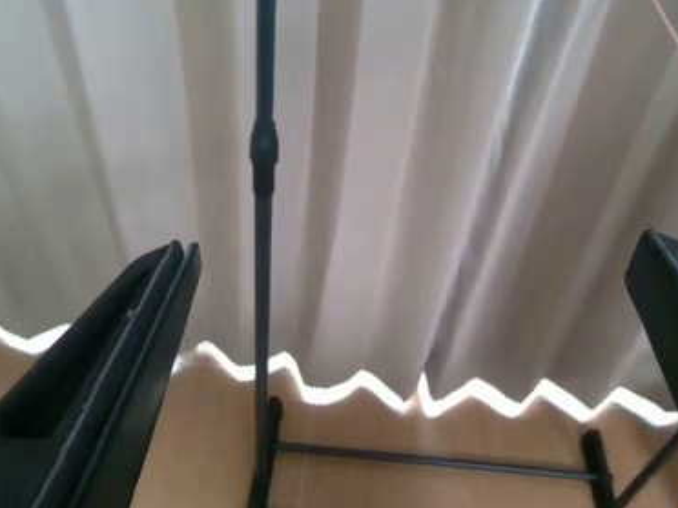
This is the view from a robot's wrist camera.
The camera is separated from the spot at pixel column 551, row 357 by 51.5 in.
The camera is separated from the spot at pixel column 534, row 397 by 57.4 in.
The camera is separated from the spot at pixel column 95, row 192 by 43.9 in.
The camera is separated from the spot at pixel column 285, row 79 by 36.0 in.
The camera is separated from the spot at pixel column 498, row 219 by 40.6 in.
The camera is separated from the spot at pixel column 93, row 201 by 44.5 in.
